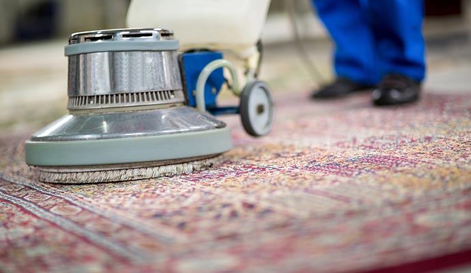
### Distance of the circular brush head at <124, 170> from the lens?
6.6ft.

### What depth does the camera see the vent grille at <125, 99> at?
Somewhere near 6.6ft.

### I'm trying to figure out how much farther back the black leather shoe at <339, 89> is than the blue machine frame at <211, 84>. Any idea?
Depth difference is 3.7ft.

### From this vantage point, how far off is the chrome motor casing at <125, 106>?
It's 6.6ft away.

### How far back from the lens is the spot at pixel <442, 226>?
Maybe 4.9ft.

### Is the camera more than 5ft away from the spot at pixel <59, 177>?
Yes.

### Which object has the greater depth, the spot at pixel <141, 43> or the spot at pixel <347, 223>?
My answer is the spot at pixel <141, 43>.

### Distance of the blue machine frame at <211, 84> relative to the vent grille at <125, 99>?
The distance is about 1.0ft.

